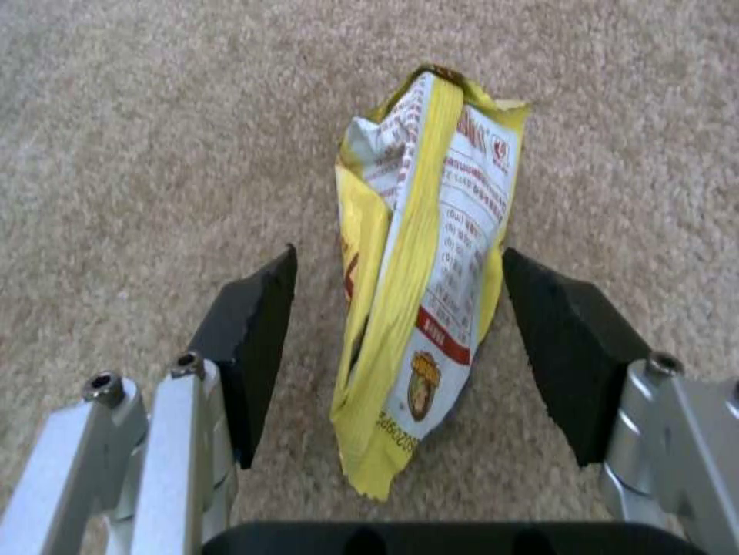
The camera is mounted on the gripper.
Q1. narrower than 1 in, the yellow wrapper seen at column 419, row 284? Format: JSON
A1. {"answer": false}

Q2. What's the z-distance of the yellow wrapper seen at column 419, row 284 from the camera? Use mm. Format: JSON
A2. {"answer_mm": 104}

